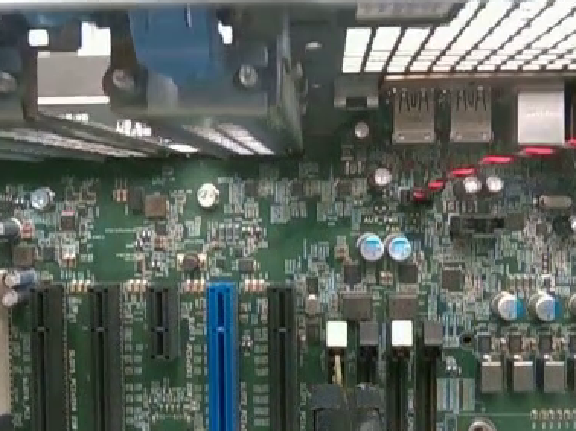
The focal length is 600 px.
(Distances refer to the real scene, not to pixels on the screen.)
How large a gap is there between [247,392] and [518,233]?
0.355ft

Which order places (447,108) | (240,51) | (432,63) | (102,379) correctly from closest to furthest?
(240,51), (432,63), (447,108), (102,379)

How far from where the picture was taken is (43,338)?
0.206m

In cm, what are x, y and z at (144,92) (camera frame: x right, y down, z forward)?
(-2.4, -2.0, 9.9)

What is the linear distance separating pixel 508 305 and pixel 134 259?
0.127 metres

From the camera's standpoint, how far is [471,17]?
4.52 inches

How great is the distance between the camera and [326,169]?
0.674 feet

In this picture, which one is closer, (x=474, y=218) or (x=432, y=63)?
(x=432, y=63)

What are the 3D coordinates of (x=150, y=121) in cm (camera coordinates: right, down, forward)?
(-2.4, -1.7, 10.6)

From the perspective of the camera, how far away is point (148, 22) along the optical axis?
0.082 metres

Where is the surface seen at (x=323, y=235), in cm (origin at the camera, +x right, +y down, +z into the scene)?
(1.2, 0.7, 20.6)

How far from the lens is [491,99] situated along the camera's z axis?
18.4 cm

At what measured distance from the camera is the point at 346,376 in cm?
20.4

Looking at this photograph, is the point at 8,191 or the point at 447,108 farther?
the point at 8,191

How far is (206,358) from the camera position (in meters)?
0.210

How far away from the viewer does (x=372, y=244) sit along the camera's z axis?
0.647 ft

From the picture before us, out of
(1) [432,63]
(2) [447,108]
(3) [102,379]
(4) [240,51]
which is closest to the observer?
(4) [240,51]

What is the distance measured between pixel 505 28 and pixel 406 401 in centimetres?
13.2

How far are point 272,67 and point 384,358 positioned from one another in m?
0.133

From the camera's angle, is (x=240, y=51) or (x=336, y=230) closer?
(x=240, y=51)

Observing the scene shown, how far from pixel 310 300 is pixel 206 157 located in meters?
0.060

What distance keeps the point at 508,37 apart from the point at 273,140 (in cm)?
6.0

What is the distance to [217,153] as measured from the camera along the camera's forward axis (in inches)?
7.48
